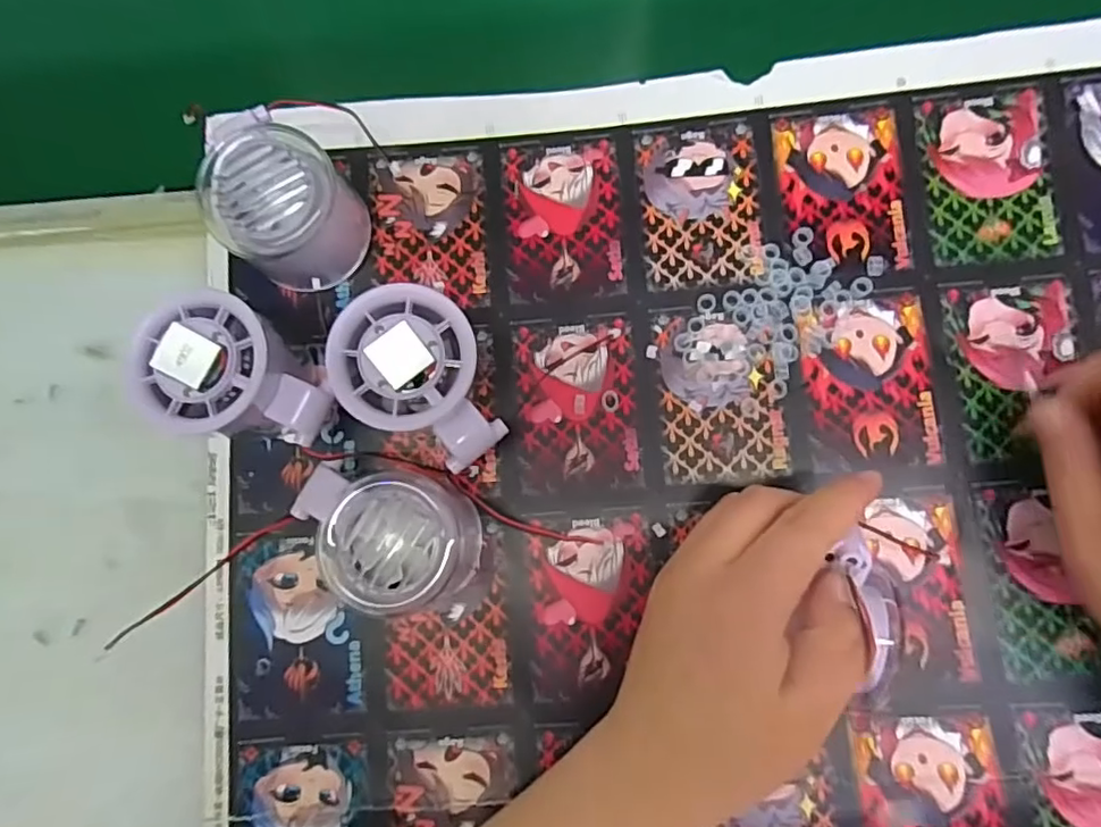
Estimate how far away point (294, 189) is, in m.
0.271
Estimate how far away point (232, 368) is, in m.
0.261
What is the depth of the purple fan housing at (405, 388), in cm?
28.9
